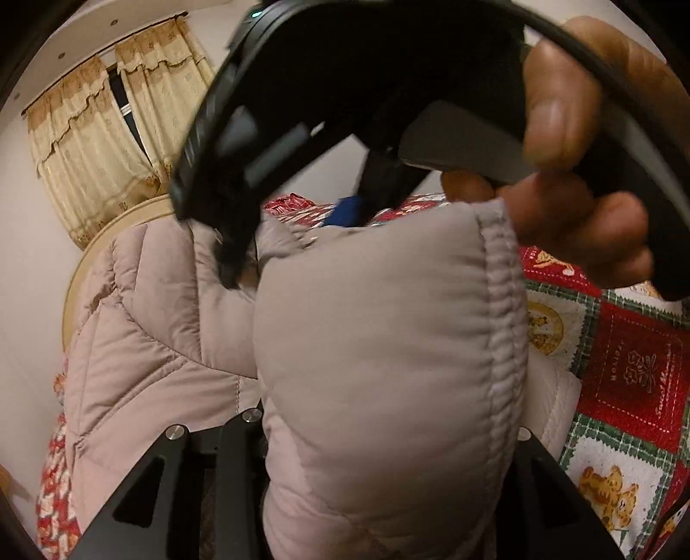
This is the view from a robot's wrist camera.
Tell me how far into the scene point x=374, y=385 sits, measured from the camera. The camera is 5.7 cm from point x=374, y=385.
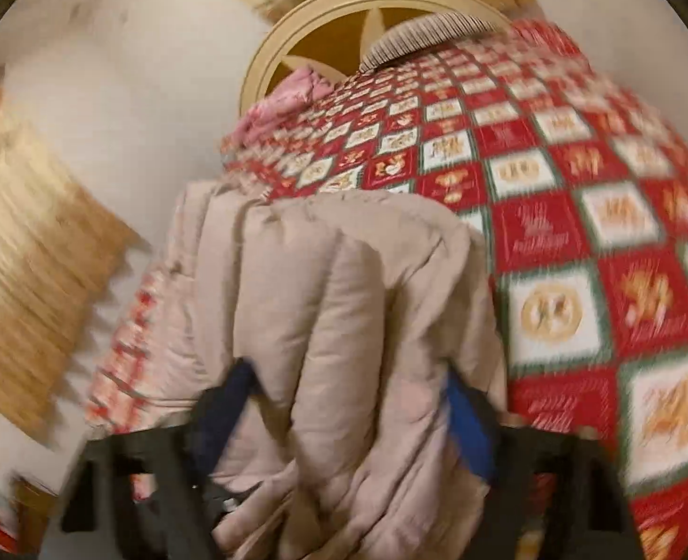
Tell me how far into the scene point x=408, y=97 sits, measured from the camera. The camera is 63.1 cm from point x=408, y=97.
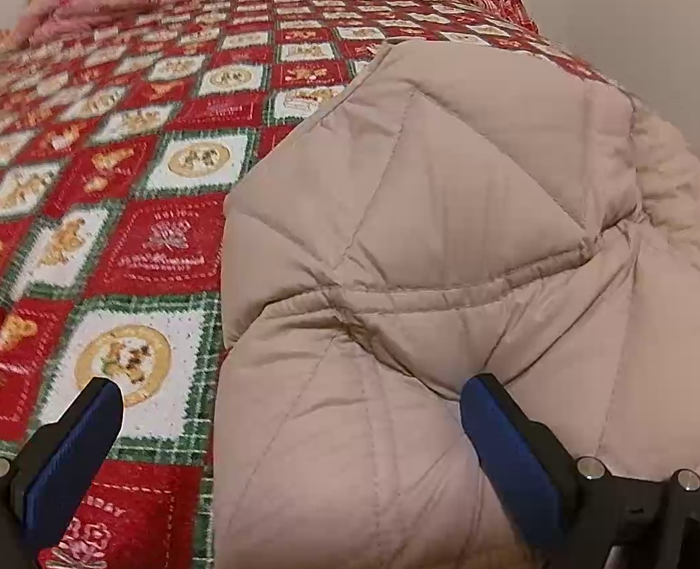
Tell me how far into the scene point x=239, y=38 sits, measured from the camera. The camera is 58.9 cm from point x=239, y=38.
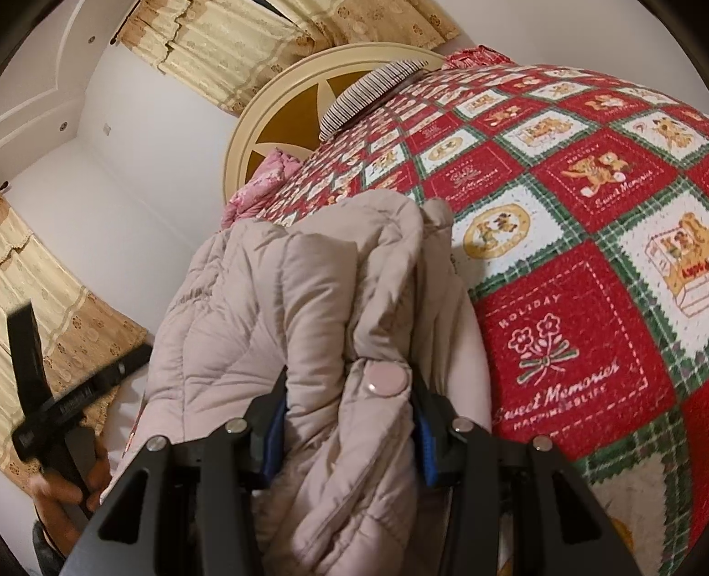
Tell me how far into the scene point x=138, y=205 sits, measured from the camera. The camera is 178.0 cm from point x=138, y=205.
